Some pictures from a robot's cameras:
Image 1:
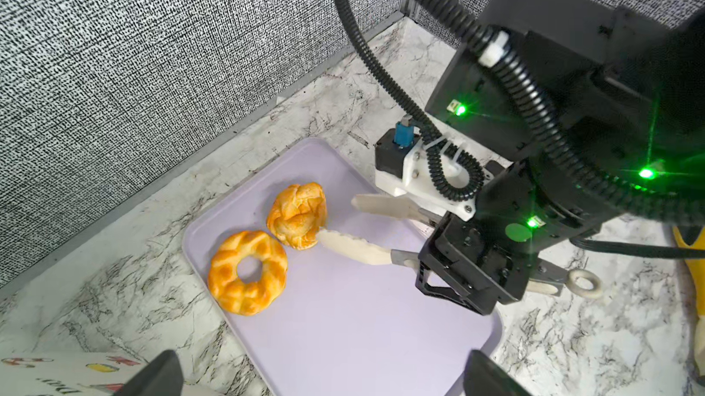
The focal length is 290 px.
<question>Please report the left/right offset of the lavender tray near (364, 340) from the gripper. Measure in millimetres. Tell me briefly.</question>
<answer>Close to 59 mm right.</answer>
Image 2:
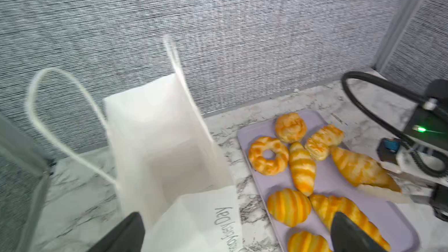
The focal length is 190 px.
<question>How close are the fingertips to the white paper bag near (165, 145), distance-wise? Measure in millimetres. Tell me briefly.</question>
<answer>That's about 303 mm.</answer>
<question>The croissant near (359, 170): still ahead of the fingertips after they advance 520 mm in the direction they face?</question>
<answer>no</answer>
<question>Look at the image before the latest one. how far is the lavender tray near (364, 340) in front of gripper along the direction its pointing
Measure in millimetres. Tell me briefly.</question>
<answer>187 mm or so.</answer>
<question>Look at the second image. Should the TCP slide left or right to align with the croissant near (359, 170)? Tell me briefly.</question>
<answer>Right!</answer>
